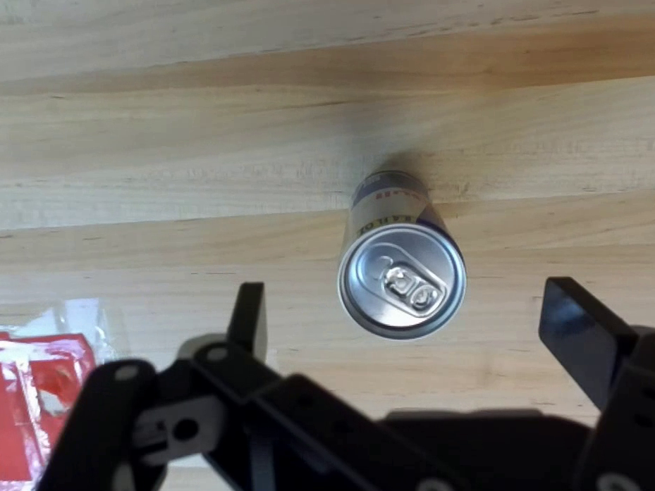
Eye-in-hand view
Query: Depth reading at the spot at pixel (120, 193)?
Result: 35.8 cm
Query: Depth estimate for the spot at pixel (102, 294), please.
Result: 38.1 cm
Query: Depth-wise, which is further back, the spot at pixel (20, 370) or the spot at pixel (53, 475)?
Result: the spot at pixel (20, 370)
Query: How far off is the spot at pixel (319, 62) from whoever took this picture?
Result: 32.3 cm
Query: Estimate the camera's range to the spot at pixel (577, 241).
Result: 34.0 cm
Query: What's the depth to the spot at pixel (106, 25)?
Result: 32.7 cm
